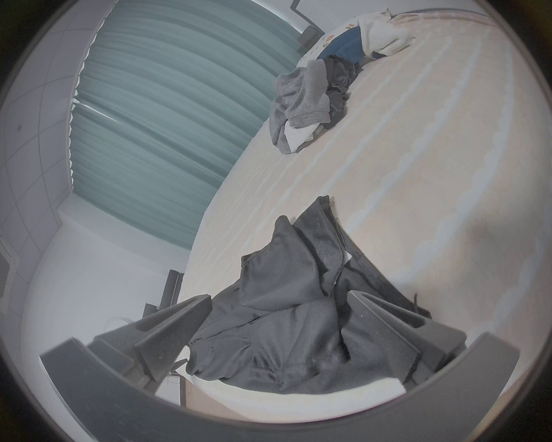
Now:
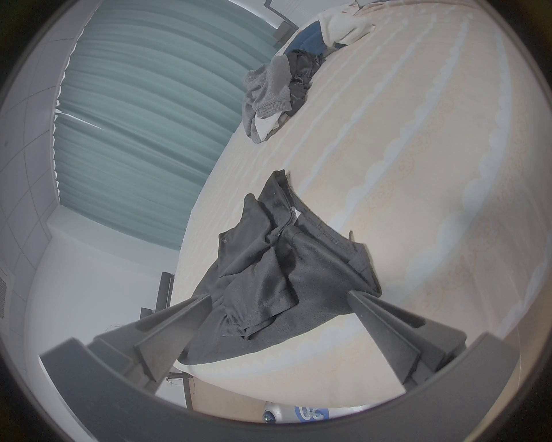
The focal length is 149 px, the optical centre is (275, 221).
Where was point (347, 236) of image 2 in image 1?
[411, 299]
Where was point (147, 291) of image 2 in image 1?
[152, 287]
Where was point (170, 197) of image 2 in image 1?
[184, 196]
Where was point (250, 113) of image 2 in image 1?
[279, 120]
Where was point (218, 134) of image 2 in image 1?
[236, 137]
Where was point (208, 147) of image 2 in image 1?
[225, 149]
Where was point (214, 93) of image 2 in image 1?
[235, 94]
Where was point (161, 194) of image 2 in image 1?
[175, 192]
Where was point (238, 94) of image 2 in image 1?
[258, 97]
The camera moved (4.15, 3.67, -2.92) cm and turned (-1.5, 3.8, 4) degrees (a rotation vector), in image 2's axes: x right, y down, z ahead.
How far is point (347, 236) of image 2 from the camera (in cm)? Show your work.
Same point in image 1: (411, 299)
Lens distortion: too large to triangulate
Depth ≈ 11.9 cm
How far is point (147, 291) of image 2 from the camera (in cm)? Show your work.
Same point in image 1: (152, 287)
Lens distortion: too large to triangulate
Depth ≈ 182.5 cm
